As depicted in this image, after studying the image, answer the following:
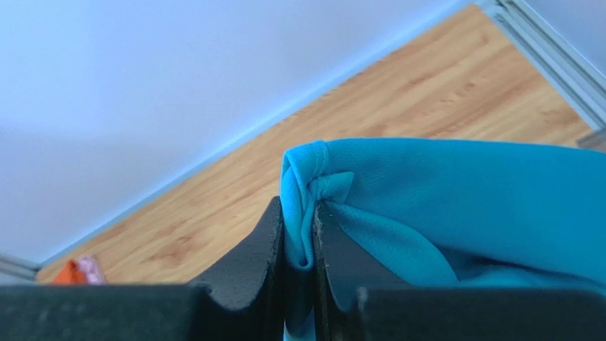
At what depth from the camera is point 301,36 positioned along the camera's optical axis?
0.724 meters

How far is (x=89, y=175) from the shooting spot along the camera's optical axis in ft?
2.846

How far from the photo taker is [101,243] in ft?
3.076

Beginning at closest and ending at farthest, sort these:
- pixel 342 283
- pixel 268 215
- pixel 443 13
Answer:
1. pixel 342 283
2. pixel 268 215
3. pixel 443 13

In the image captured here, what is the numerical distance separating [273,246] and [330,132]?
2.146ft

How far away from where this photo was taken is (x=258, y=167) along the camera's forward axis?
79.5cm

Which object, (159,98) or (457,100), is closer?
(457,100)

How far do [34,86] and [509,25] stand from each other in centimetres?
75.0

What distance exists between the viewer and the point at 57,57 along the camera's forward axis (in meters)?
0.649

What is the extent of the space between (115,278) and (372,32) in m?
0.678

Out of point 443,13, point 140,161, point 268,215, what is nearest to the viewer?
point 268,215

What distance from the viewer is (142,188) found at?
92.9 cm

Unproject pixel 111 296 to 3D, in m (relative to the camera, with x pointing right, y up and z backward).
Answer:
(-0.015, -0.010, -0.034)

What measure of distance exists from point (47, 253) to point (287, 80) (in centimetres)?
72.3

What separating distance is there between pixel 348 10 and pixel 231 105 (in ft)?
0.898

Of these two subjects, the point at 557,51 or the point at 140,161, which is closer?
the point at 557,51

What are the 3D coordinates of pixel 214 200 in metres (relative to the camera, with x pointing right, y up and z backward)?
(-0.164, -0.054, -0.816)

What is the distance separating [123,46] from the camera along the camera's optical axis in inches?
26.03

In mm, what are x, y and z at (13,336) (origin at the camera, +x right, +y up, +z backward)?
(-21, -12, -32)

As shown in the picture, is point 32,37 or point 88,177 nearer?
point 32,37

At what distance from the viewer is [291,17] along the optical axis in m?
0.692

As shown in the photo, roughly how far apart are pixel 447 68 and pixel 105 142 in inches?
24.43

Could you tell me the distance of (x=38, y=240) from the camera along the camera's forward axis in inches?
39.12
